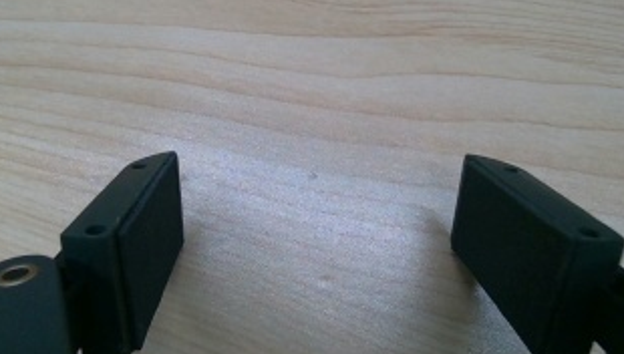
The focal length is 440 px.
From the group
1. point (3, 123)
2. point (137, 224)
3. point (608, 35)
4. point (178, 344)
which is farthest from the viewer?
point (608, 35)

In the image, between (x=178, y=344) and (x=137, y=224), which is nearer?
(x=137, y=224)

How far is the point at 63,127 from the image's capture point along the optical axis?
115 millimetres

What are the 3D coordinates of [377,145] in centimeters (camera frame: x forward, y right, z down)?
(11.8, 1.7, -0.8)

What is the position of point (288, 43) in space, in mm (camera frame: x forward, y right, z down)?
(134, -7, -41)

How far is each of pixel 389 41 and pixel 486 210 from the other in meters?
0.075

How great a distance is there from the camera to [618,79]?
134 mm

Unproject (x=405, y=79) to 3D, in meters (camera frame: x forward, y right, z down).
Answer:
(0.130, 0.027, -0.029)

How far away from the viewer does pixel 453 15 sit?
0.143 metres

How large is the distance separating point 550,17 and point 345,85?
0.245 feet

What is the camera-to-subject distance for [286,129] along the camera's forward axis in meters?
0.119

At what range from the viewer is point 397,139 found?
11.9cm

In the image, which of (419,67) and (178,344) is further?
(419,67)

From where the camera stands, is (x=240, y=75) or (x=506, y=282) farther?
(x=240, y=75)

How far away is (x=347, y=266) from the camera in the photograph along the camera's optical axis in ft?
0.335

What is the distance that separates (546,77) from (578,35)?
0.076 feet

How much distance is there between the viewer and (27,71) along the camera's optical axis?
0.123 metres

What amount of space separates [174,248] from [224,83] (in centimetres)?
5.3

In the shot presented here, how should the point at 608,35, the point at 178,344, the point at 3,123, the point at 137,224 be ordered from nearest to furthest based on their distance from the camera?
the point at 137,224, the point at 178,344, the point at 3,123, the point at 608,35

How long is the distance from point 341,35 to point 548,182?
0.072m

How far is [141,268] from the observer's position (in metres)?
0.072

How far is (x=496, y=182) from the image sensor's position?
0.249 feet

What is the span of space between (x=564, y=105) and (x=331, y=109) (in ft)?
0.219
